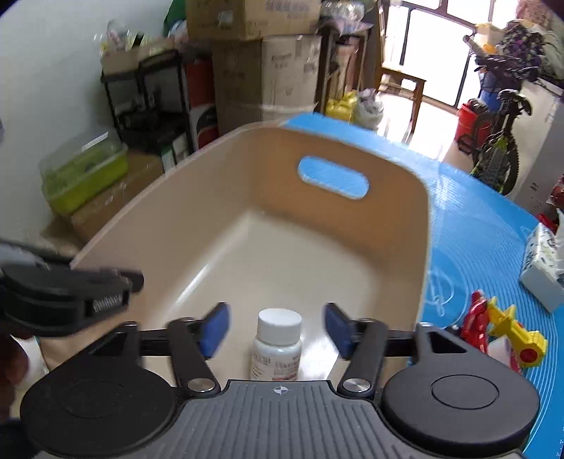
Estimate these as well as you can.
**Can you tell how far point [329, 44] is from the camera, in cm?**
87.8 centimetres

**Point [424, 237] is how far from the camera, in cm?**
17.0 centimetres

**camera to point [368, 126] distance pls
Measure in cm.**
149.0 centimetres

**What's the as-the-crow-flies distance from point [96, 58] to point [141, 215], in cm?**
107.9 centimetres

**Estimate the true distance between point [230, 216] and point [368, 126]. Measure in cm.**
154.2 centimetres

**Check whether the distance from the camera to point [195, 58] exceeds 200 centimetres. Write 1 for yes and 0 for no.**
0

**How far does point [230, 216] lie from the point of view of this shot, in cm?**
29.0 centimetres

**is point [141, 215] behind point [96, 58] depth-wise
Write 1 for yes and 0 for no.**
0

